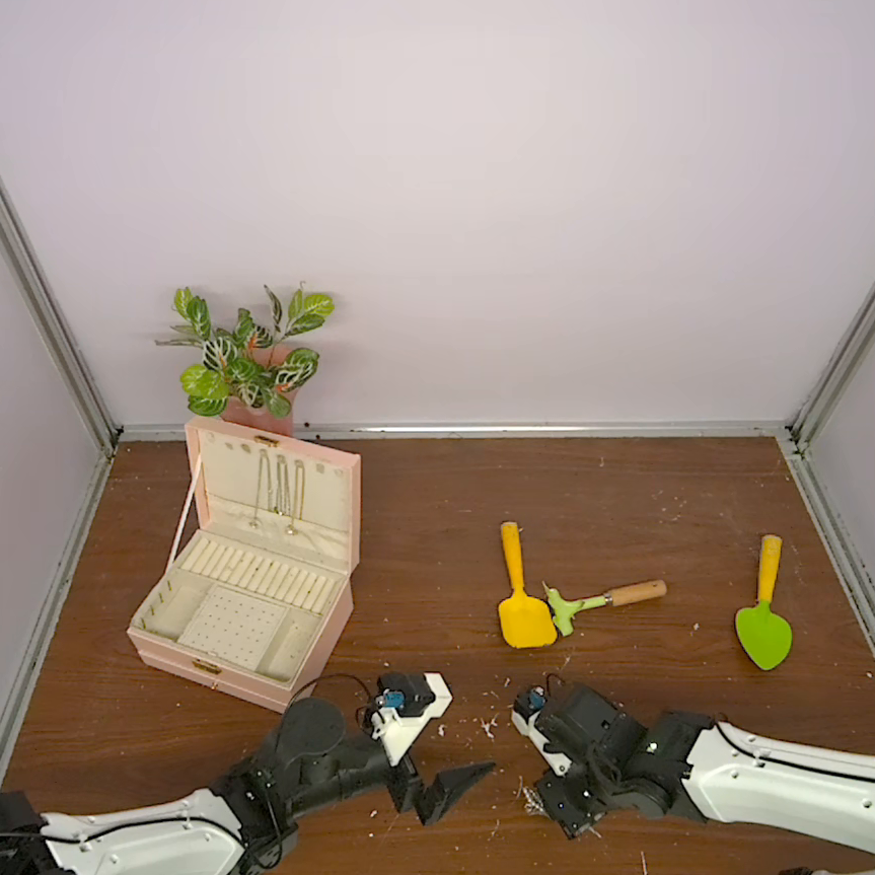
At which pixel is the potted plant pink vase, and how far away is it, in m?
(247, 375), 0.906 m
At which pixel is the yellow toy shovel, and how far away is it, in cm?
(525, 621), 99.8 cm
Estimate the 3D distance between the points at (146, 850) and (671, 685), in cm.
67.9
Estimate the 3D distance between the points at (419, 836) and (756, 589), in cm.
57.3
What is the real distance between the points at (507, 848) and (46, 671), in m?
0.638
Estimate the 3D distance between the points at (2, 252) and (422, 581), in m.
0.716
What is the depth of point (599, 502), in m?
1.152
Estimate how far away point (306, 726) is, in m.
0.637
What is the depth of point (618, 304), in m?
1.082
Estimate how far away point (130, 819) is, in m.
0.539
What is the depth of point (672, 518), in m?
1.117
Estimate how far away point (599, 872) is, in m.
0.807
